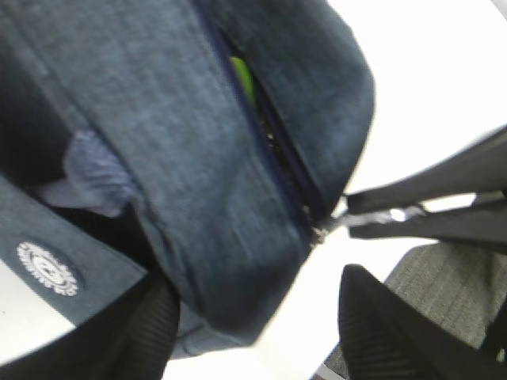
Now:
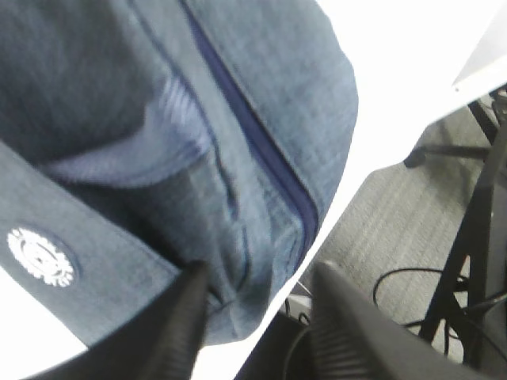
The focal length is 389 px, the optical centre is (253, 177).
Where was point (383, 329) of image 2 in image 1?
on the gripper
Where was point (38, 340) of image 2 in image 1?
out of view
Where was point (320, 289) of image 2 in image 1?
on the gripper
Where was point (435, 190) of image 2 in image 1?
[456, 263]
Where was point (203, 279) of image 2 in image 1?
on the gripper
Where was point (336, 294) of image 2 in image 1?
on the gripper
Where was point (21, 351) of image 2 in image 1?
out of view
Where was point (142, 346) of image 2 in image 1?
on the gripper
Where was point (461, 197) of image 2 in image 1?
[483, 274]
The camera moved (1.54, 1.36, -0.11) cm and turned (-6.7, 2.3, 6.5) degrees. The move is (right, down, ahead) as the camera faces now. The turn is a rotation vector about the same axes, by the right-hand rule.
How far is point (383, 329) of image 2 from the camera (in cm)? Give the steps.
Match in image 1: it moves with the camera, so can't triangulate
Depth ≈ 8.1 cm
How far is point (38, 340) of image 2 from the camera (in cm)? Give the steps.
Match in image 1: out of view, so can't triangulate
Depth ≈ 24.7 cm
